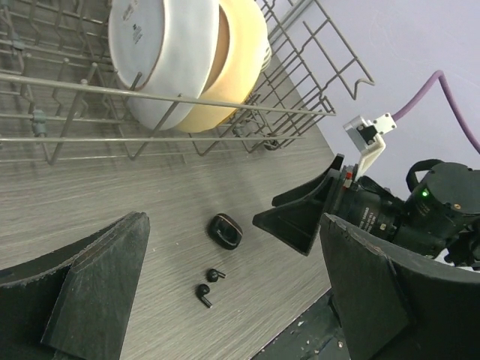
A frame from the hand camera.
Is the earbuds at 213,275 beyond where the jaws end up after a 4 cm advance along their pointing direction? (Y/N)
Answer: Y
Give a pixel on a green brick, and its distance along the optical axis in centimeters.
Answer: I can't tell, because I don't see any green brick.
